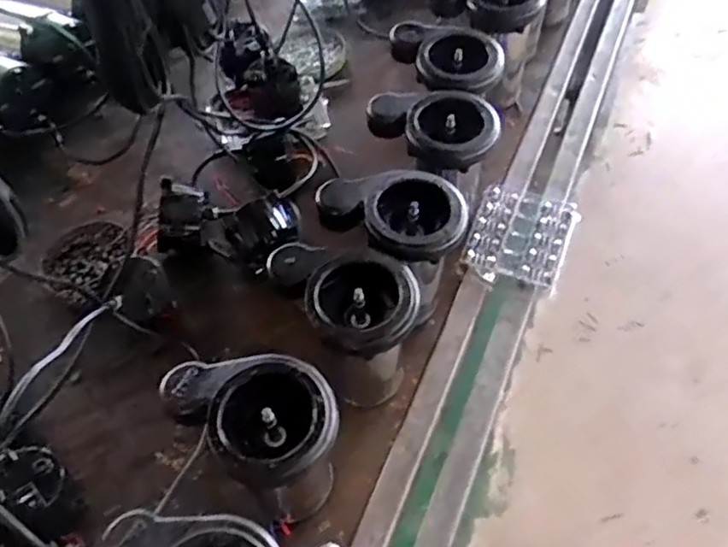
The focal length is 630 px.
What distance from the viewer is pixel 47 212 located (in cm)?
102.8

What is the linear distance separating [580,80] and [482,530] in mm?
962

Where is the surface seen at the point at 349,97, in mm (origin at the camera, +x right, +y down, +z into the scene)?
(-28, -328, 1177)

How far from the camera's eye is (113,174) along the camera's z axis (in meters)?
1.027

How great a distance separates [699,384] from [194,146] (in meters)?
1.558

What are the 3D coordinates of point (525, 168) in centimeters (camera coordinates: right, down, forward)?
(25.1, -16.3, 98.2)

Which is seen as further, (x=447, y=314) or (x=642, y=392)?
(x=642, y=392)

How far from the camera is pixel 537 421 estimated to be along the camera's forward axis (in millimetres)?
1597

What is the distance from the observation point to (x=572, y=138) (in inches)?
40.23

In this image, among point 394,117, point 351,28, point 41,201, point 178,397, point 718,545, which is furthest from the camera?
point 718,545

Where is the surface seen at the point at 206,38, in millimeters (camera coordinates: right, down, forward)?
(-163, -243, 653)

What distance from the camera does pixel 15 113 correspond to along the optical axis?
3.340 feet

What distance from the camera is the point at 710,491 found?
1442 millimetres

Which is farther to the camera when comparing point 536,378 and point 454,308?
point 536,378

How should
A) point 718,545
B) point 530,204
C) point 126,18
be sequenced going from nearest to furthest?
point 126,18 < point 530,204 < point 718,545

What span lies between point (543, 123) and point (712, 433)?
102.8cm

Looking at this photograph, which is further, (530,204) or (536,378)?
(536,378)

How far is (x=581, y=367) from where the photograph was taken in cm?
168.8

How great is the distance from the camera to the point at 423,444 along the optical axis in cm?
73.6

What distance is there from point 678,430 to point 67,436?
4.777 feet

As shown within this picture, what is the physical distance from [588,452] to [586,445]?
0.018m

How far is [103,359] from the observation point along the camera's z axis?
0.846 meters

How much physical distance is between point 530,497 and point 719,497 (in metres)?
0.416
